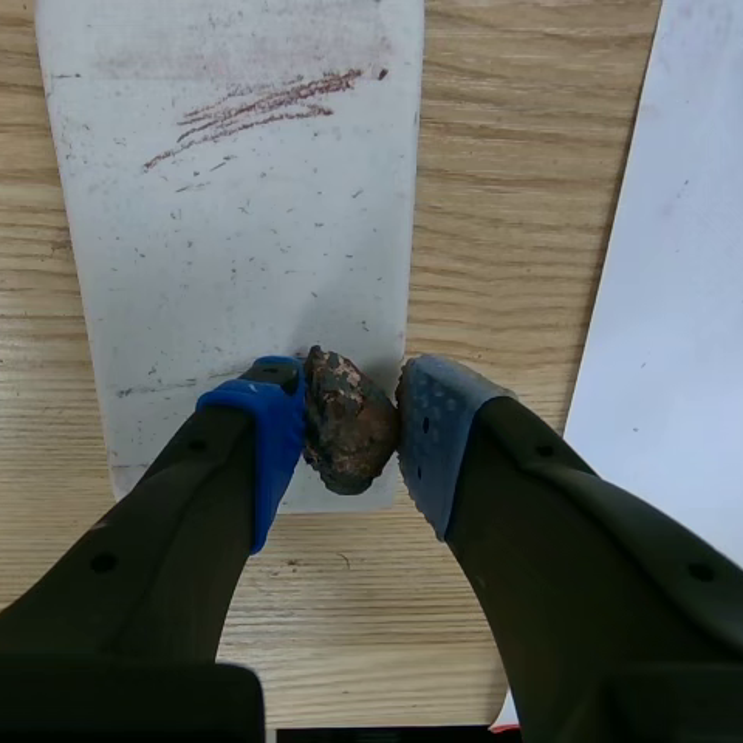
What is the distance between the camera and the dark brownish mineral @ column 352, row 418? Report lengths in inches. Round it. 5 inches, roughly.
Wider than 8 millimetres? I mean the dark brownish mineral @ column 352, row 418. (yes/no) Yes.
